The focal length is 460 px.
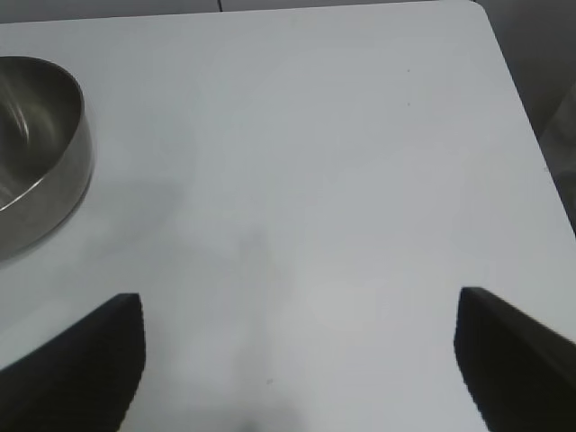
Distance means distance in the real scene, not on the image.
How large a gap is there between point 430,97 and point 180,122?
26.2cm

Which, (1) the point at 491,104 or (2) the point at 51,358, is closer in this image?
(2) the point at 51,358

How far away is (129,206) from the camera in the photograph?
16.10 inches

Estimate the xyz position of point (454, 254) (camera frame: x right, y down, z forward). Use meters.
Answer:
(0.129, 0.038, 0.367)

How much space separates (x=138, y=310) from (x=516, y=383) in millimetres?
88

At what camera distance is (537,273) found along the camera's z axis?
1.162 ft

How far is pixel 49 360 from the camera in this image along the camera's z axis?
0.09 meters

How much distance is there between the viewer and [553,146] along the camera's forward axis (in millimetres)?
616

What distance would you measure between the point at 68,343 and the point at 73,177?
1.016ft

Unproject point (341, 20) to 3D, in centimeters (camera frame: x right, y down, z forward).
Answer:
(6.4, -23.5, 58.7)

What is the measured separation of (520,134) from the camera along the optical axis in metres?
0.45

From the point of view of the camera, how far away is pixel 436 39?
0.55 meters

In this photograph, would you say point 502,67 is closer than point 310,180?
No

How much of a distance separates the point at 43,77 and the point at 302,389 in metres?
0.35

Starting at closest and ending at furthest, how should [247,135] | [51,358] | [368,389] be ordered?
[51,358] < [368,389] < [247,135]

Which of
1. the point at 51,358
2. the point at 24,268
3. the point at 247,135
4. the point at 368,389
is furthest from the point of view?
the point at 247,135

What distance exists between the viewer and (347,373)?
312mm

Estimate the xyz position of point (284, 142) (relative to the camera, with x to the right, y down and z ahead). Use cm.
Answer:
(-0.6, -6.2, 45.3)

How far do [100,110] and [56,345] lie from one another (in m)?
0.45

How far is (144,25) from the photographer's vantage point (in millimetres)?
596

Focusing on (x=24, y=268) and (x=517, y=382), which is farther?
(x=24, y=268)

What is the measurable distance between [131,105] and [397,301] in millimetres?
343

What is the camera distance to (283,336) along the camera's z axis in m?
0.33
